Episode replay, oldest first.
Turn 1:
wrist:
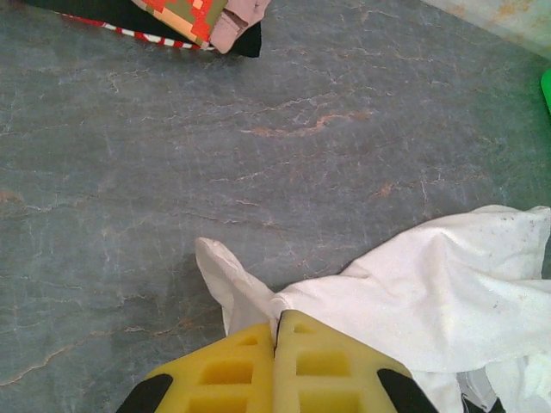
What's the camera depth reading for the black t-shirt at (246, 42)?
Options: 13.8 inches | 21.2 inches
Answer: 13.8 inches
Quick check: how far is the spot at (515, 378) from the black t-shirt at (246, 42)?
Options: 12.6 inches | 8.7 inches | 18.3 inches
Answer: 18.3 inches
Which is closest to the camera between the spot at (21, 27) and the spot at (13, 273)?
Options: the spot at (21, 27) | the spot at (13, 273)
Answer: the spot at (13, 273)
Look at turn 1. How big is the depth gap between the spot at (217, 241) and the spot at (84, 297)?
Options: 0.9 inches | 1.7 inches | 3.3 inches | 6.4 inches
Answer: 1.7 inches
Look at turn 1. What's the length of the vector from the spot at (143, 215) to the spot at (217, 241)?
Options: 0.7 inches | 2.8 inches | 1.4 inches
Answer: 2.8 inches
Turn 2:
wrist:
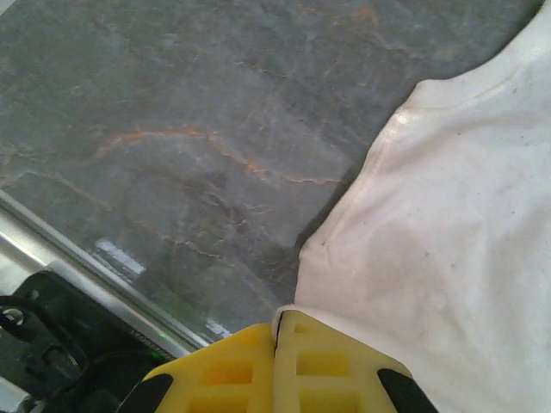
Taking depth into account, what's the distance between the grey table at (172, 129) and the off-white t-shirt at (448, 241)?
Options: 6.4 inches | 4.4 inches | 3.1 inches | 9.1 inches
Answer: 9.1 inches
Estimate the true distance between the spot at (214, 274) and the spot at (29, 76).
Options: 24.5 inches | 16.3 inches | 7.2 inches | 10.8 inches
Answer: 7.2 inches
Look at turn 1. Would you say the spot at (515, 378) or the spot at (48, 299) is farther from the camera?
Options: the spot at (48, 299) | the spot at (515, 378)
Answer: the spot at (515, 378)
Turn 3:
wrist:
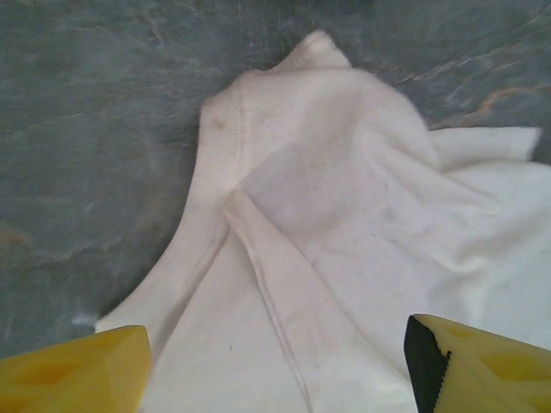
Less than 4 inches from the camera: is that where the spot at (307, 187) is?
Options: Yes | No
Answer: No
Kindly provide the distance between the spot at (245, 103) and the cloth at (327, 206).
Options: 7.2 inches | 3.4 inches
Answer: 3.4 inches
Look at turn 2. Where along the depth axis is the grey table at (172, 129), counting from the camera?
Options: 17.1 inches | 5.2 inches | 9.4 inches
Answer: 9.4 inches
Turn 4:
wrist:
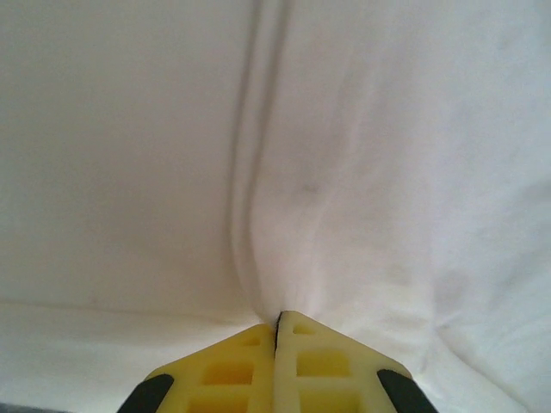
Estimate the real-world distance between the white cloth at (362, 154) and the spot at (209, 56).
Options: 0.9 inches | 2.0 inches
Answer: 2.0 inches
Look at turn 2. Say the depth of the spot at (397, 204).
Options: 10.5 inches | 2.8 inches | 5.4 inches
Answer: 10.5 inches
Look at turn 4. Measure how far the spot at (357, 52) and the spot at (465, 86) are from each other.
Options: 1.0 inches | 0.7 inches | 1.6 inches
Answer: 1.6 inches
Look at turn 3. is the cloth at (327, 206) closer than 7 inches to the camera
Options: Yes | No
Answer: No
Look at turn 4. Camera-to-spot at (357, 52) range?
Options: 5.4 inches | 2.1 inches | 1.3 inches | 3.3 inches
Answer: 3.3 inches
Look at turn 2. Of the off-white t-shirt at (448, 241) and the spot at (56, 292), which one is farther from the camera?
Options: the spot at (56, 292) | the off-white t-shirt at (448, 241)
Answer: the off-white t-shirt at (448, 241)
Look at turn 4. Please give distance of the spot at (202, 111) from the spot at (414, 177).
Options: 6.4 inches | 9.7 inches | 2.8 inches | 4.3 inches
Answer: 2.8 inches
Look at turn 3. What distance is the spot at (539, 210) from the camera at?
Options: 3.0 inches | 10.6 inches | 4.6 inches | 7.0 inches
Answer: 10.6 inches
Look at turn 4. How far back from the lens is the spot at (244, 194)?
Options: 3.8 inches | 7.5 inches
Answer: 3.8 inches
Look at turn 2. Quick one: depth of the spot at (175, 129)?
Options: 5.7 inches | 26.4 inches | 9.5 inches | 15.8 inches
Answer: 9.5 inches
